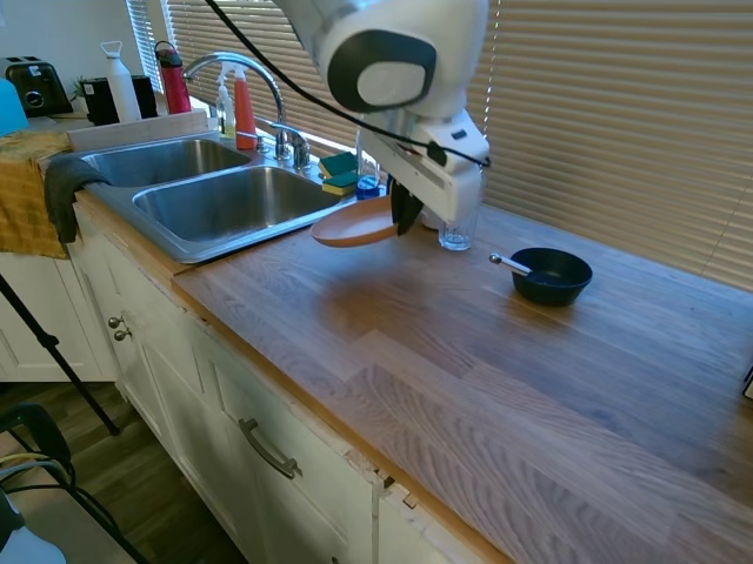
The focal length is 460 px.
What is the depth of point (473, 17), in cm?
44.4
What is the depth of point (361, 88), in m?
0.44
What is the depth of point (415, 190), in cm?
60.8
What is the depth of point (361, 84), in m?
0.44
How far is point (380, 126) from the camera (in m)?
0.61
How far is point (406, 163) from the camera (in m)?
0.60
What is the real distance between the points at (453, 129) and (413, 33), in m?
0.12
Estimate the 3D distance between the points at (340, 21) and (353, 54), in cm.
3.7
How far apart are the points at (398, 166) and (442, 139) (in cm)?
10.8
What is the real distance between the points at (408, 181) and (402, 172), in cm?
1.5
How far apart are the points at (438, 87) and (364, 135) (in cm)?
17.7
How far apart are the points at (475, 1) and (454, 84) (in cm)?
7.8
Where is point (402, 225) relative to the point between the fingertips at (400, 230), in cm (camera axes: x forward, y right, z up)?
-3.1, 0.2, 0.5
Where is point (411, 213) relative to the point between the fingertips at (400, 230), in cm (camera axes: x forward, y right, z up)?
-4.9, 1.2, 2.0
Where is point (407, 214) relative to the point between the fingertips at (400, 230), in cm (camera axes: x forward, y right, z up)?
-5.1, 0.7, 1.8
